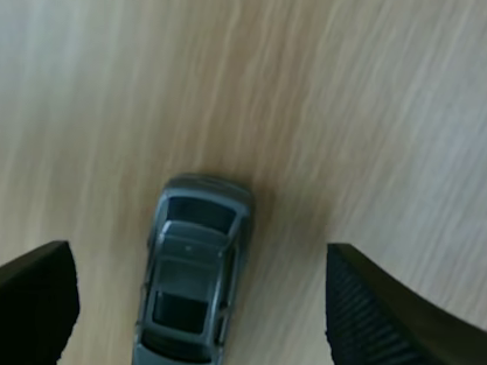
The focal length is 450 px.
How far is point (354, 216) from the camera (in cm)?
12.9
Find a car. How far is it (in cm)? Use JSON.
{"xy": [200, 231], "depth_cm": 11.3}
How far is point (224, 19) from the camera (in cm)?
11.7
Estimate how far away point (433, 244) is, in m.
0.130
